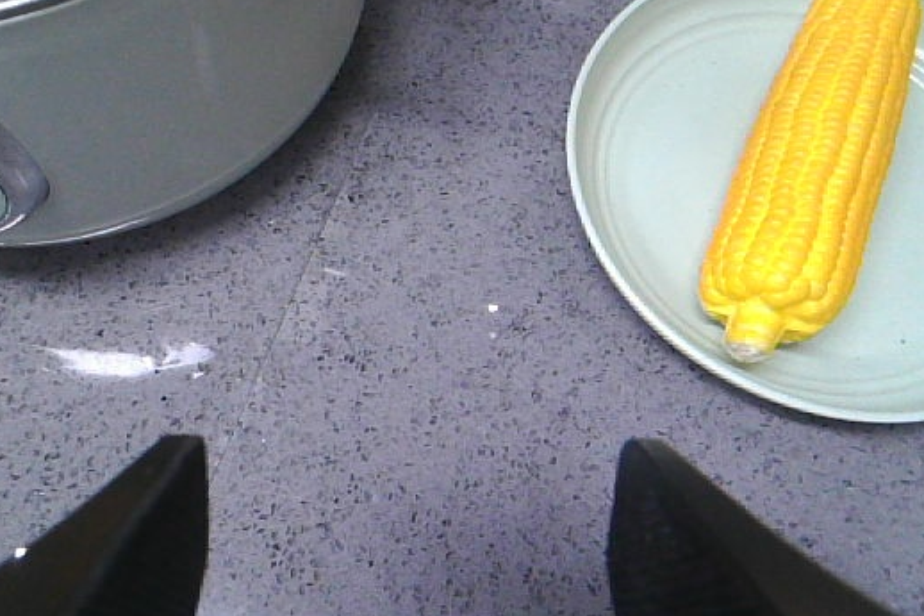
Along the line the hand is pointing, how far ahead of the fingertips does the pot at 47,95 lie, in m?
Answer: ~0.143 m
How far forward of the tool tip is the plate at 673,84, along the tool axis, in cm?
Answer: ~26.9 cm
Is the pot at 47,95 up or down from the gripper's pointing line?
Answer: up
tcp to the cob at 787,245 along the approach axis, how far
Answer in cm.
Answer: ~17.5 cm
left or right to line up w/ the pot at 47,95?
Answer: left
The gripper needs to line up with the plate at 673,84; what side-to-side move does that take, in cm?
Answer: right: 10.8 cm
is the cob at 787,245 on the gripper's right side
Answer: yes
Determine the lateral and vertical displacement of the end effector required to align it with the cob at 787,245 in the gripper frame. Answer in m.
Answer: right: 0.124 m; down: 0.023 m
